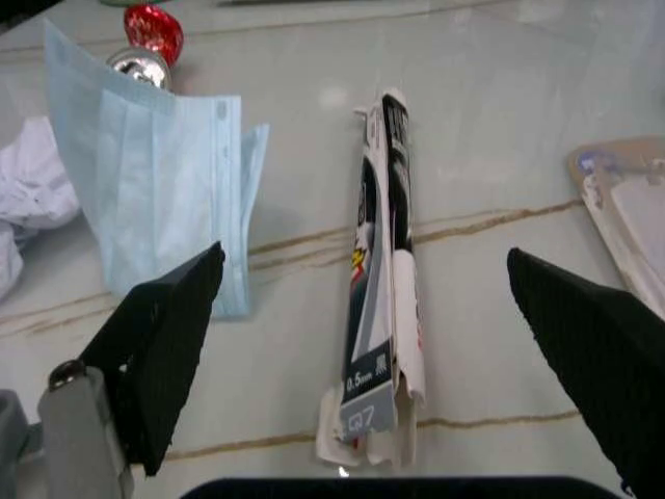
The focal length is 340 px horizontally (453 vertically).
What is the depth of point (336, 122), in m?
0.270
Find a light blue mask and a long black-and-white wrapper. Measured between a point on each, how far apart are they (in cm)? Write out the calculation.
Light blue mask: pixel (147, 176), depth ≈ 16.8 cm
Long black-and-white wrapper: pixel (384, 259), depth ≈ 14.6 cm
Gap across the image ≈ 12.0 cm
Depth gap = 16.8 - 14.6 = 2.2 cm
Total distance = √(gap across the image² + depth gap²) = √(12.0² + 2.2²) = 12.2 cm
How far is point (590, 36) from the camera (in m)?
0.325
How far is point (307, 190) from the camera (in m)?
0.223
